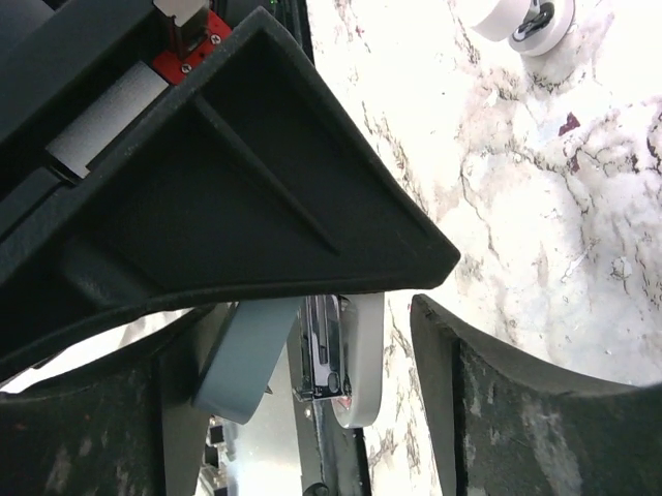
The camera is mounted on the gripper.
measured depth of the spot at pixel <501, 249> ... 20.0 cm
measured depth of the spot at pixel <262, 332> ... 10.1 cm
measured depth of the spot at pixel <359, 126> ... 31.4 cm
measured depth of the spot at pixel <533, 110> ... 18.2 cm
measured depth of the spot at pixel <292, 472> ... 45.6 cm
